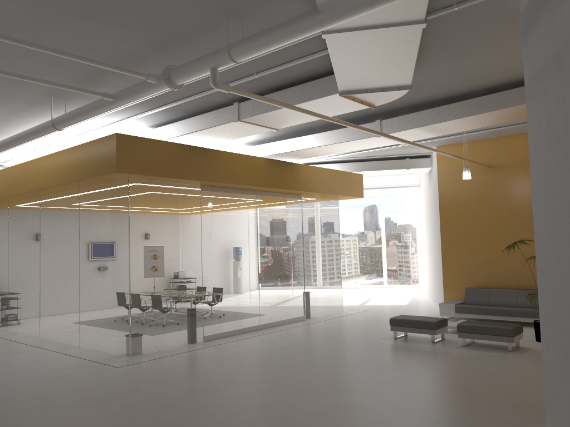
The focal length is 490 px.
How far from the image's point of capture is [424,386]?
6.63m

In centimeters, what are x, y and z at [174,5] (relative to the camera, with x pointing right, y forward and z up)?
(-116, 518, 218)

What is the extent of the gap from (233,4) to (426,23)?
1.98m

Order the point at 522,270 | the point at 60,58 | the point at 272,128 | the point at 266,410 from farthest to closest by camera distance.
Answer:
the point at 522,270 > the point at 272,128 > the point at 60,58 > the point at 266,410

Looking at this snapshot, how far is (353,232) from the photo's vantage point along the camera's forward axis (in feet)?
71.1

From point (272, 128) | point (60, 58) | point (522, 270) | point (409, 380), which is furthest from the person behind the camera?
point (522, 270)

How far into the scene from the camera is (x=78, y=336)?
33.5 ft

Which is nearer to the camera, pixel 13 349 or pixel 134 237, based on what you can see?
pixel 134 237

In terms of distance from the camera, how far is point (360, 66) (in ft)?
19.8

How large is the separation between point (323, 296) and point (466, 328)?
199 inches

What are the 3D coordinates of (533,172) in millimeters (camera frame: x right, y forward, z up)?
(2635, 5233, 440)

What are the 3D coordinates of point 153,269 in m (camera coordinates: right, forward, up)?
(-2.52, 9.46, -1.08)

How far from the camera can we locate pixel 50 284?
11.1 meters

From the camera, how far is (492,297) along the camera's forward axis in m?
11.9

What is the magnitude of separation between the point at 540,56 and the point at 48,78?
645 cm

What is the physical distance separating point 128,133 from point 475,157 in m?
8.52

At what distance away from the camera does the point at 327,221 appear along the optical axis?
1388 cm

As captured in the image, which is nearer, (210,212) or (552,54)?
(552,54)

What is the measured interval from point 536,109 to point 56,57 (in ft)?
19.1

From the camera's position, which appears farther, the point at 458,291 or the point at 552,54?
the point at 458,291

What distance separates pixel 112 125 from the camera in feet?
32.6

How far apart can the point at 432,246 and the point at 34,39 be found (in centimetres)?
1254

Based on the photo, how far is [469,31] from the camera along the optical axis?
606 centimetres
